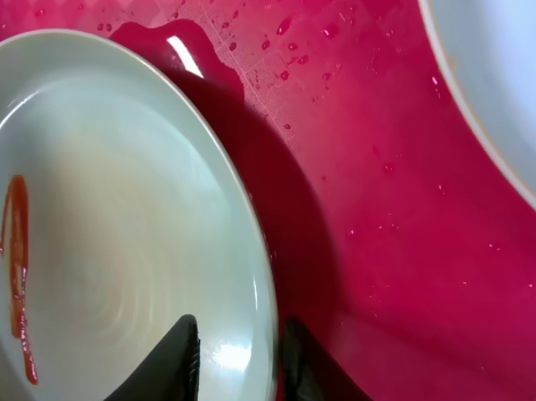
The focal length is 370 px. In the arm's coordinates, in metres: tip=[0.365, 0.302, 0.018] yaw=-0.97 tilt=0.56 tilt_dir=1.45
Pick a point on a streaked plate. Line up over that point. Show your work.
Streaked plate: at (96, 222)
Going straight down, the gripper lands at: (266, 308)
Gap right in the image ≈ -0.072 m
Gap up in the image ≈ 0.022 m
Image right, in the arm's axes = (cos(yaw), sin(yaw)) = (cos(-0.97), sin(-0.97)) = (0.565, -0.825)
Image up, in the arm's axes = (-sin(yaw), cos(yaw)) = (0.825, 0.565)
Move = gap right × image right + gap up × image up = -0.072 × (0.565, -0.825) + 0.022 × (0.825, 0.565) = (-0.023, 0.072) m
Target = tip + move = (0.365, 0.302) + (-0.023, 0.072) = (0.342, 0.374) m
Distance to move = √((-0.023)² + 0.072²) = 0.076 m
Lined up before the move (within 0.02 m)? 0.076 ≥ 0.02, so no
